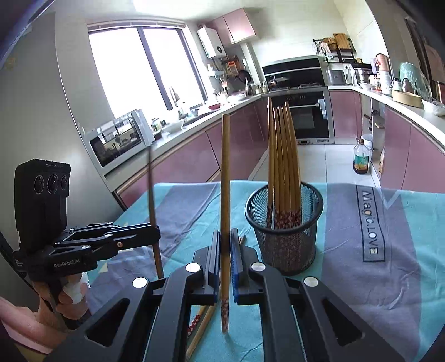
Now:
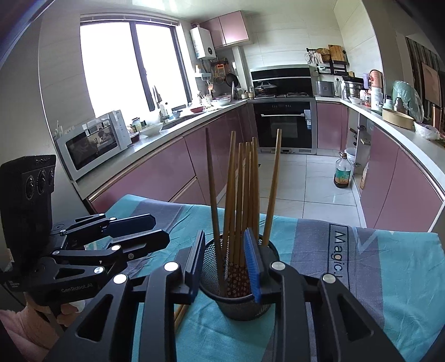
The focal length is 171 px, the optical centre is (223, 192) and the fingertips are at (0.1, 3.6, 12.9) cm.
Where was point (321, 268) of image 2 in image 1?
[355, 221]
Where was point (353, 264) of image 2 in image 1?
[383, 218]
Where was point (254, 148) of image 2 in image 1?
[288, 116]
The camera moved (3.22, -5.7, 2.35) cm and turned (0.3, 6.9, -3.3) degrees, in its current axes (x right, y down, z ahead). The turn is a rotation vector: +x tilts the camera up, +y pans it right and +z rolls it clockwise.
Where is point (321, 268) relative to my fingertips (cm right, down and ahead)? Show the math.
Match in image 1: (355, 221)
Lens distortion: too large to triangulate
Estimated depth ≈ 21.6 cm
Right of the camera ≈ 15.1 cm
Down from the camera ≈ 11.7 cm
Offset = (right, down, depth) − fingertips = (15.1, 11.7, 21.6) − (0.1, 3.6, 12.9) = (15.0, 8.1, 8.7) cm
If I closed now, would that point be between the fingertips? no
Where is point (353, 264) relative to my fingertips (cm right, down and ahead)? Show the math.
Match in image 1: (383, 218)
Lens distortion: too large to triangulate
Estimated depth ≈ 19.8 cm
Right of the camera ≈ 20.9 cm
Down from the camera ≈ 11.5 cm
Offset = (right, down, depth) − fingertips = (20.9, 11.5, 19.8) − (0.1, 3.6, 12.9) = (20.8, 7.9, 6.9) cm
If I closed now, would that point be between the fingertips? no
